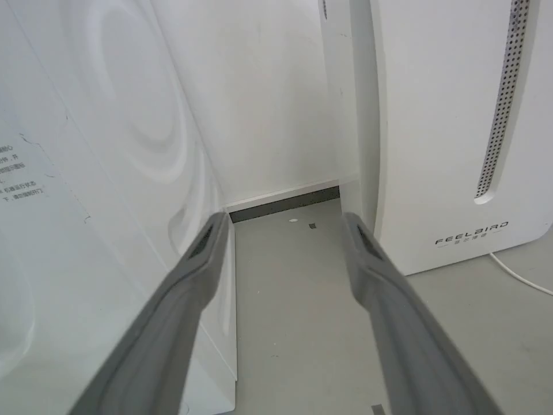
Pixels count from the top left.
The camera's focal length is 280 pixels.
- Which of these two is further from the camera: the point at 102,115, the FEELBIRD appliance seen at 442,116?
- The FEELBIRD appliance seen at 442,116.
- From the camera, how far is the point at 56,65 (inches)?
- 8.5 inches.
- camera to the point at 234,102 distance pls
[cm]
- 68.0 centimetres.
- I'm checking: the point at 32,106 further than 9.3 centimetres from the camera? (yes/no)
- Yes.
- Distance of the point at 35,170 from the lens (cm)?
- 18.9 centimetres.
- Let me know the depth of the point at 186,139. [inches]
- 21.6 inches.
